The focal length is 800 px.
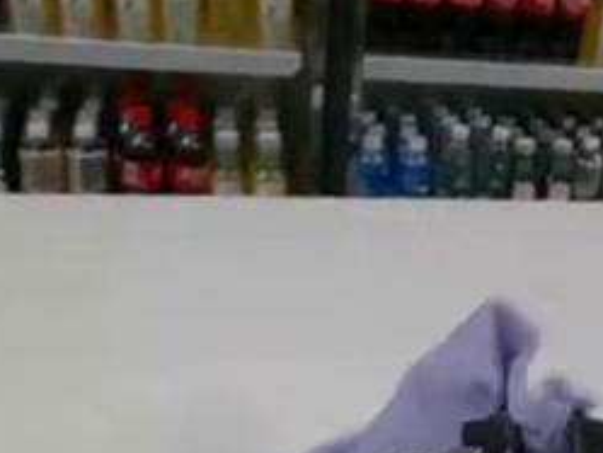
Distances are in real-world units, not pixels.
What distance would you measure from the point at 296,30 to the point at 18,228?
88.4 cm

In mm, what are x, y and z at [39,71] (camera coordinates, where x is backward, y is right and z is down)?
(-1584, -453, -277)

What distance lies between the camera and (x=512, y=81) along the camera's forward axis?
1.423 metres

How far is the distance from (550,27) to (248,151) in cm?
59.8

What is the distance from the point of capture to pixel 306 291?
501 millimetres

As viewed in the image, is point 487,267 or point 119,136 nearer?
point 487,267

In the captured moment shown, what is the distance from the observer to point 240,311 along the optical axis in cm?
47.8

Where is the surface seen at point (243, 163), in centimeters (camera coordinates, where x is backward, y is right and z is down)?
(-147.4, -9.3, -11.0)

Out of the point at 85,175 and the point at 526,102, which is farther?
the point at 526,102

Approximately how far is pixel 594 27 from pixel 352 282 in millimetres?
1138

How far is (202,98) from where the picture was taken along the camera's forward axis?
155.3 centimetres

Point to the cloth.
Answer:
(444,391)

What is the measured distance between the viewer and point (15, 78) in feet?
5.198

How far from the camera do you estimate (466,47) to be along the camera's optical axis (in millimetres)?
1426

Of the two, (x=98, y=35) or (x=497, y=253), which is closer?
(x=497, y=253)

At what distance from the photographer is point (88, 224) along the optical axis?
1.879 feet

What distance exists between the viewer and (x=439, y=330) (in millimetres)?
463

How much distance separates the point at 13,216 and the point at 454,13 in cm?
101.2
